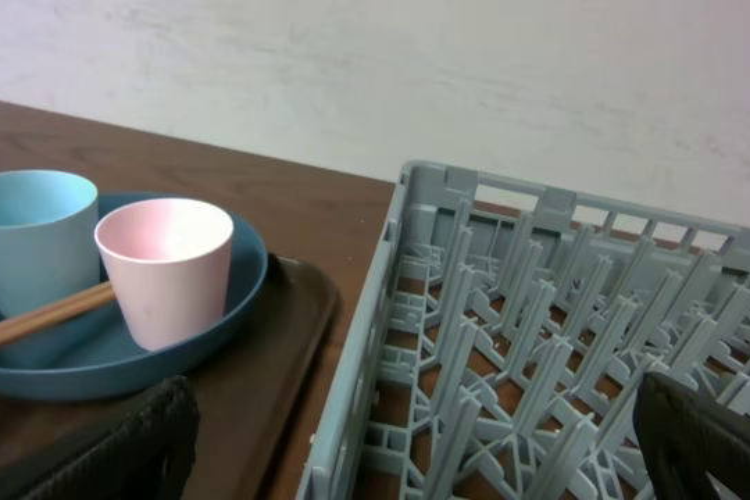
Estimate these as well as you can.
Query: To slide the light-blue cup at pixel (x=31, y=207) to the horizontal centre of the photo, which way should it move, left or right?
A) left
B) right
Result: B
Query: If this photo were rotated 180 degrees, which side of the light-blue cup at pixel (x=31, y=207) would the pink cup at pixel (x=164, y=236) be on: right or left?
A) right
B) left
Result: B
